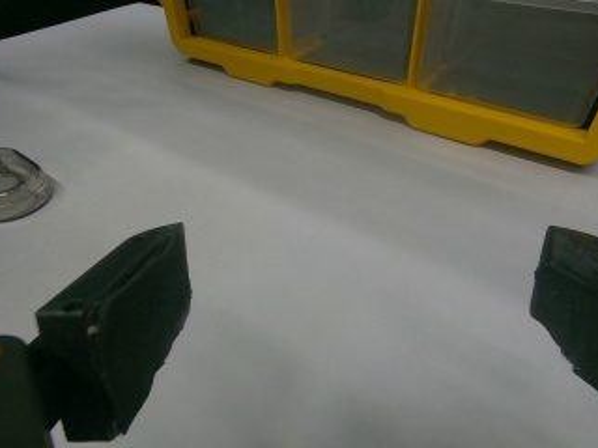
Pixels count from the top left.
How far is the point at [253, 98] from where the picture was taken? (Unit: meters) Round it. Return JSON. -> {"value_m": 0.36}
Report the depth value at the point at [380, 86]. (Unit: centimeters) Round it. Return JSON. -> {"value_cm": 31}
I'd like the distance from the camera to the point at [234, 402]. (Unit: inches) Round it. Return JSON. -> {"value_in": 6}
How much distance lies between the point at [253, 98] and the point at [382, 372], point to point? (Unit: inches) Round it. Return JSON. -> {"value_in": 11}
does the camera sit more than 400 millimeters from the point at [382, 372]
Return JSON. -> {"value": false}
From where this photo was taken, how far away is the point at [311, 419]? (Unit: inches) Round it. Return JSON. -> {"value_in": 6}
